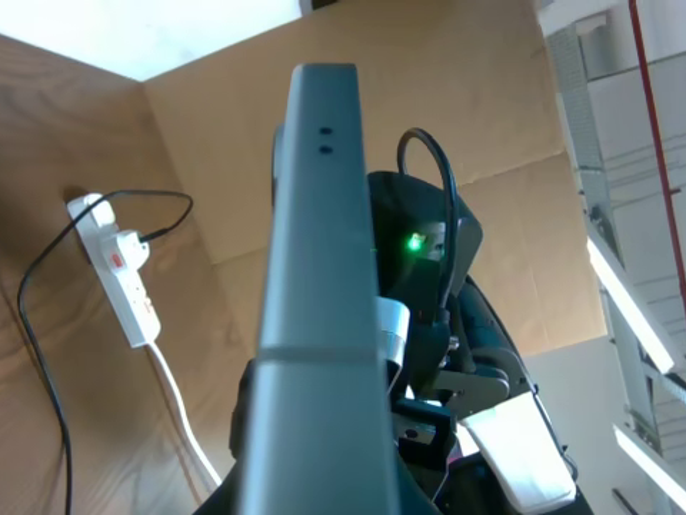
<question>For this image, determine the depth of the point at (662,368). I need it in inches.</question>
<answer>approximately 116.3 in</answer>
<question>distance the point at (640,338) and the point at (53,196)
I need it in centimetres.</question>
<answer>approximately 338.9 cm</answer>
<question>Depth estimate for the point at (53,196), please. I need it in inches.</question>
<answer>approximately 21.0 in</answer>
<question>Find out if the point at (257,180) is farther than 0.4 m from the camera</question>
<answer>yes</answer>
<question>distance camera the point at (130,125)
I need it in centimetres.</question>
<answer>approximately 82.1 cm</answer>
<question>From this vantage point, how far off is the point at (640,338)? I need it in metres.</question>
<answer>approximately 3.022 m</answer>
